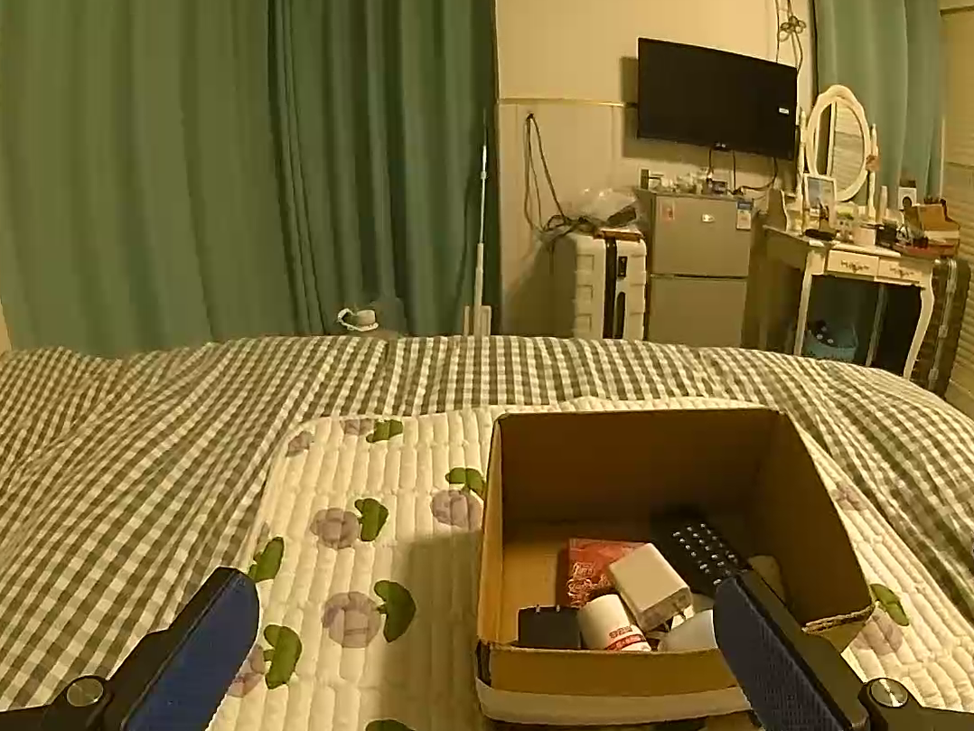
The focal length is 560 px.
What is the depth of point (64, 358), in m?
0.700
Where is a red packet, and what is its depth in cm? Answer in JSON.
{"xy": [592, 566], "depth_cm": 38.9}
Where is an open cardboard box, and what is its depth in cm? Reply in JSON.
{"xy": [813, 521], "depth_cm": 31.2}
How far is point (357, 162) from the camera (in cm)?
210.6
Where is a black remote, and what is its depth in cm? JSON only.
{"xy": [700, 544], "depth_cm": 37.2}
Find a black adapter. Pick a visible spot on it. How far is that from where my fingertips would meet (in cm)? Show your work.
Where the fingertips would meet: at (482, 561), depth ≈ 13.1 cm
Black adapter: at (547, 625), depth ≈ 32.2 cm
Forward = object depth - fingertip depth = 32.2 - 13.1 = 19.1 cm
Right of the fingertips ≈ 3.9 cm
Down from the fingertips ≈ 9.3 cm
Distance = √(forward² + right² + down²) = √(19.1² + 3.9² + 9.3²) = 21.6 cm
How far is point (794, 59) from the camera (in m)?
1.780
